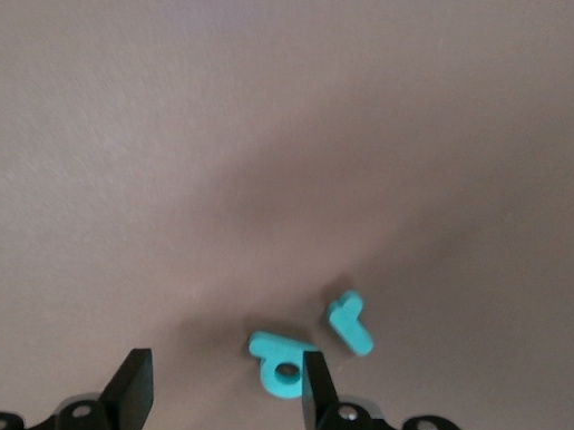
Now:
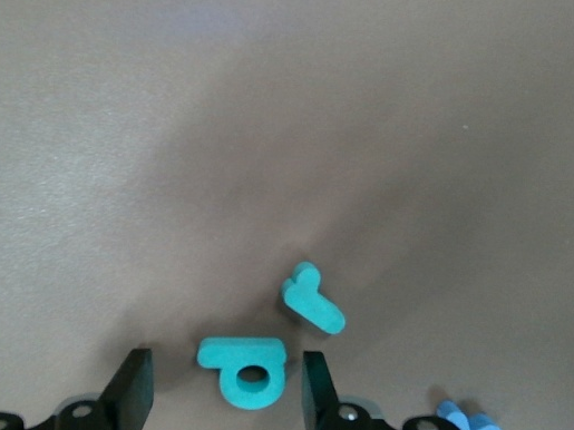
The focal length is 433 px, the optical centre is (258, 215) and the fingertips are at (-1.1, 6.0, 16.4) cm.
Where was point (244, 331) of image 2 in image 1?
[289, 333]
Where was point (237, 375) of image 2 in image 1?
[276, 367]
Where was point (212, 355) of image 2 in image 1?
[260, 347]
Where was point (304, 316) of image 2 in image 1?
[341, 335]
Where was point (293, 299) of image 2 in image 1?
[336, 319]
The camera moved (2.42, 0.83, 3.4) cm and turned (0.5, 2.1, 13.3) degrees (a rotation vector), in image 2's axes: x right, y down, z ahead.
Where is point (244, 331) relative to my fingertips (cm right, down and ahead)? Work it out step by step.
Match in image 1: (289, 333)
Lens distortion: small
Without the rotation = (289, 333) rotated by (-0.5, -2.1, -13.3) degrees = (300, 328)
Parallax in x = 300 − 244 = 56 px
Pixels from centre = 300 − 258 = 42 px
Depth = (focal length × move right − pixels from centre × move ahead) / parallax = (433 × 2.42 − 42 × 3.4) / 56 = (1047.86 − 142.8) / 56 = 905.06 / 56 = 16.2 cm
Right of the camera = (x − centre x) × depth / focal length = (244 − 258) × 16.2 / 433 = -0.5 cm
Down from the camera = (y − centre y) × depth / focal length = (331 − 215) × 16.2 / 433 = 4.3 cm
Offset = (right, down, depth) − fingertips = (-0.5, 4.3, 16.2) − (-1.1, 6.0, 16.4) = (0.6, -1.7, -0.2) cm
Would the fingertips close on that exact spot? maybe
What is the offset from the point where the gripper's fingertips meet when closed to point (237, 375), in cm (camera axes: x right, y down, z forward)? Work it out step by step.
Match in image 1: (276, 367)
Lens distortion: small
Without the rotation = (276, 367) rotated by (-0.5, -2.1, -13.3) degrees = (295, 364)
Parallax in x = 295 − 237 = 58 px
Pixels from centre = 295 − 258 = 37 px
Depth = (focal length × move right − pixels from centre × move ahead) / parallax = (433 × 2.42 − 37 × 3.4) / 58 = (1047.86 − 125.8) / 58 = 922.06 / 58 = 15.9 cm
Right of the camera = (x − centre x) × depth / focal length = (237 − 258) × 15.9 / 433 = -0.8 cm
Down from the camera = (y − centre y) × depth / focal length = (375 − 215) × 15.9 / 433 = 5.9 cm
Offset = (right, down, depth) − fingertips = (-0.8, 5.9, 15.9) − (-1.1, 6.0, 16.4) = (0.3, -0.1, -0.5) cm
Would the fingertips close on that exact spot? yes
